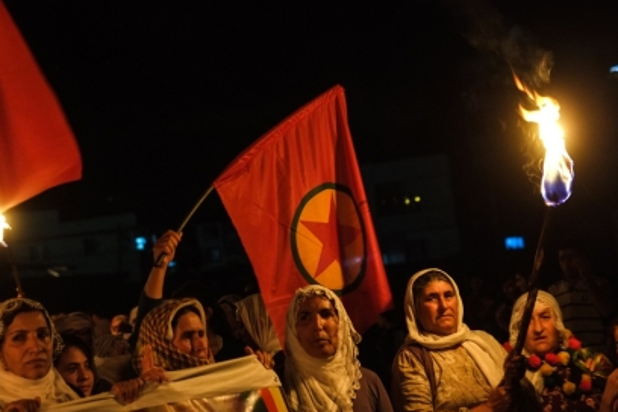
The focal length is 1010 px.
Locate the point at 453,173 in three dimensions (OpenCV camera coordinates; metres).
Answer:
(5.40, -1.21, 37.81)

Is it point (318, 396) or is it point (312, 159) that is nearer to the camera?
point (318, 396)

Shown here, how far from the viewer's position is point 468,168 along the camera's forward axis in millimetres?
36690

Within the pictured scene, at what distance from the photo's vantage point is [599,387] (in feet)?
18.4

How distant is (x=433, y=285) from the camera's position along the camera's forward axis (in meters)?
5.55

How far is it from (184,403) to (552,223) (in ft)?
6.24

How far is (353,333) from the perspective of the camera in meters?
5.62

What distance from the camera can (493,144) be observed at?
1380 inches

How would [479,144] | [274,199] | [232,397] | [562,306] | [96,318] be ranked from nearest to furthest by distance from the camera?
[232,397]
[274,199]
[562,306]
[96,318]
[479,144]

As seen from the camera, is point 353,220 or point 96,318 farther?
point 96,318

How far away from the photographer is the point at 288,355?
5.48 metres

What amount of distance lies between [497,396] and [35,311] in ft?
7.85

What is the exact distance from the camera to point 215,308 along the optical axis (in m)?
7.42

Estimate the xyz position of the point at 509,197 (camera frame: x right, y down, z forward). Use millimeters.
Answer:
(6737, -277, 33987)

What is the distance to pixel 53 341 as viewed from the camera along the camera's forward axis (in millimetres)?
5038

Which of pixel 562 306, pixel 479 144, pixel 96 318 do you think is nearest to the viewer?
pixel 562 306

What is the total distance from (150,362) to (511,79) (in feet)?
9.17

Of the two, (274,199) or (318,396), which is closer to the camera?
(318,396)

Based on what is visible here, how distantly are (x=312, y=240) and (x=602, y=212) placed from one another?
15446 millimetres

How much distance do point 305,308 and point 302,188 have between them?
1.39 m

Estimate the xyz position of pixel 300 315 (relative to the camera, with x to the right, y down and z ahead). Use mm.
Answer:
(-45, 591, 5412)

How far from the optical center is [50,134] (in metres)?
5.24

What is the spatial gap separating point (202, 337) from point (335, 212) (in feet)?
5.95
